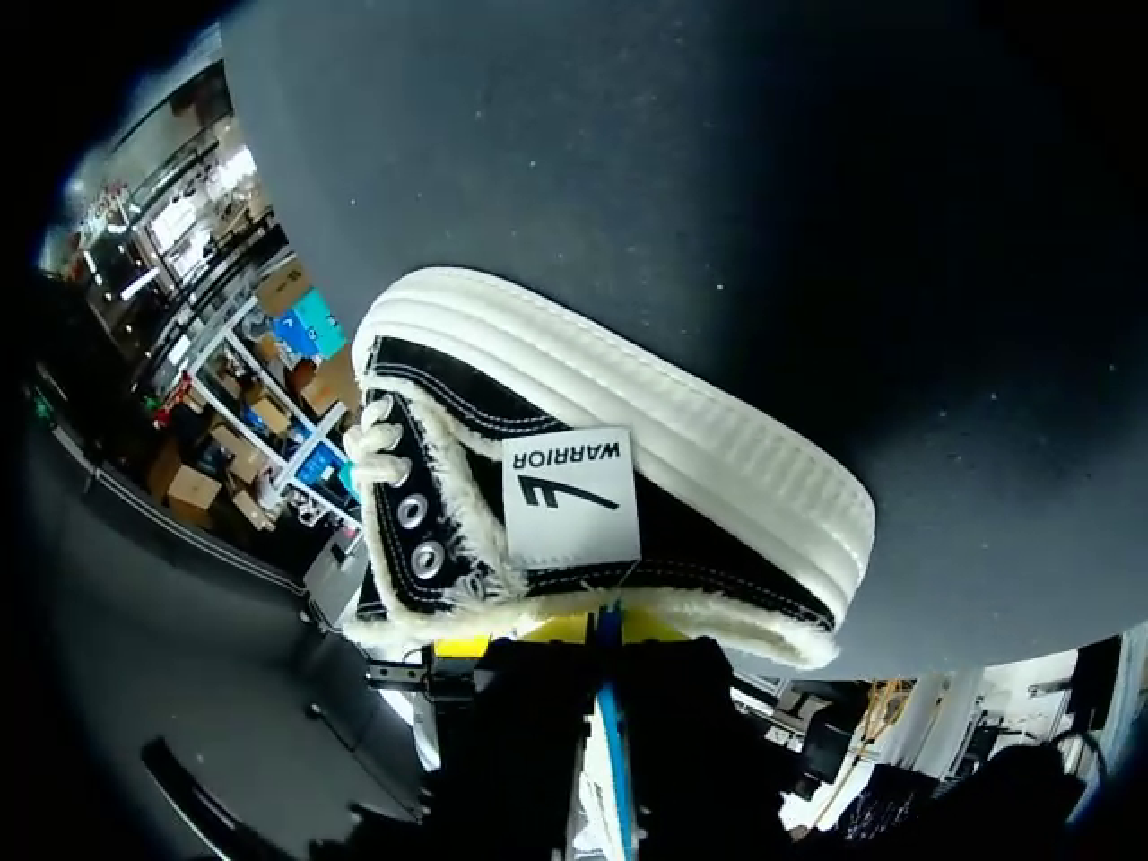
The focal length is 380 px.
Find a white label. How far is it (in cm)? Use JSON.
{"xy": [567, 483], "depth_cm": 9.8}
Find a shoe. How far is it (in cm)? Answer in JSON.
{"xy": [756, 524], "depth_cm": 9.0}
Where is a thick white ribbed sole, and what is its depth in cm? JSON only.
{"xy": [711, 449], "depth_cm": 9.8}
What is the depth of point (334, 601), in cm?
274.3
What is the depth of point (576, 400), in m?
0.107
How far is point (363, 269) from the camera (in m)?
0.192
